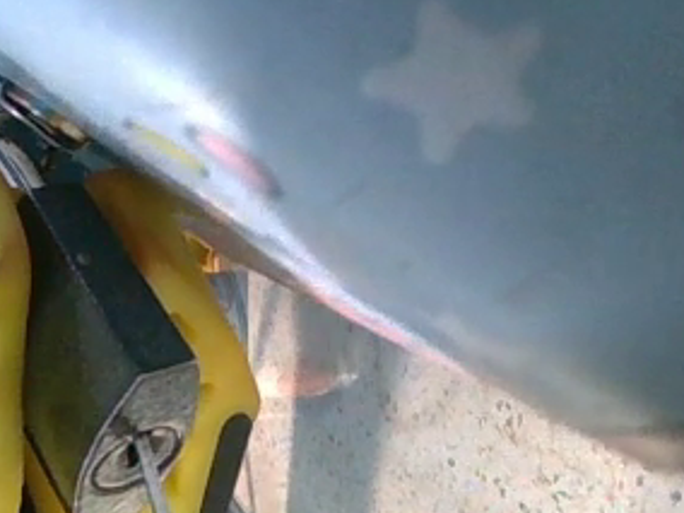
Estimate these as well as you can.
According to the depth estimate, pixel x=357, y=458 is 343 mm from the camera.
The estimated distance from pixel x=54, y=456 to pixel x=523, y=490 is 152 mm.
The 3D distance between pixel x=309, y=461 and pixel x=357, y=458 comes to 65 mm.
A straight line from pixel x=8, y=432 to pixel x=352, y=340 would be 241 mm long.
